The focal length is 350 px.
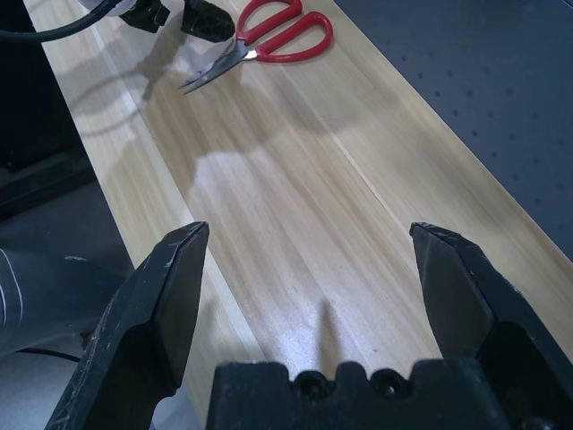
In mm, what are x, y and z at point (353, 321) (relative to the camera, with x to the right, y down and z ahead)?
(48, 74, 242)

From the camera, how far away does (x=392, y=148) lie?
0.304 meters

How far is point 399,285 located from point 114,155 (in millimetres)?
248

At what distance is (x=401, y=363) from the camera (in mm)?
231

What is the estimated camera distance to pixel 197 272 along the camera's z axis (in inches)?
4.56

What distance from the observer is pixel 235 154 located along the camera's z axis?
29.8 cm

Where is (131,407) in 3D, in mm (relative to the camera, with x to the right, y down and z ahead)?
(-33, 42, 76)

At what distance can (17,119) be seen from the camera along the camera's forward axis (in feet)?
2.663

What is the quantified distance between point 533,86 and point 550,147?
1.70 inches

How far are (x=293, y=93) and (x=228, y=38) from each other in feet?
0.252

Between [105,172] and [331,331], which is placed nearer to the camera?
[331,331]

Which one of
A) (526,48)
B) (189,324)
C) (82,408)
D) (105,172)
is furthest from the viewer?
(105,172)

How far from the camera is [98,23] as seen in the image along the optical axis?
357mm

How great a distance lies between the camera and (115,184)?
0.282 meters

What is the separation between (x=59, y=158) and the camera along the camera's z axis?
0.969 m

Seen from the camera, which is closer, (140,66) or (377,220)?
(377,220)

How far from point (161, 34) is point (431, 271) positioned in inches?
14.08

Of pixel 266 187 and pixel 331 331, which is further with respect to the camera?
pixel 266 187

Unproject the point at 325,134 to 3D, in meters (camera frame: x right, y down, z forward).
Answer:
(0.037, -0.069, 0.309)

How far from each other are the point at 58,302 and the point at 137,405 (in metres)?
0.313

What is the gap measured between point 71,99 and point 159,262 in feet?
0.957

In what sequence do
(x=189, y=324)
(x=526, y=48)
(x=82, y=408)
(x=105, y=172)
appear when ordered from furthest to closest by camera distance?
(x=105, y=172) > (x=526, y=48) > (x=189, y=324) > (x=82, y=408)

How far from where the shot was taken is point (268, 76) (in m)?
0.336
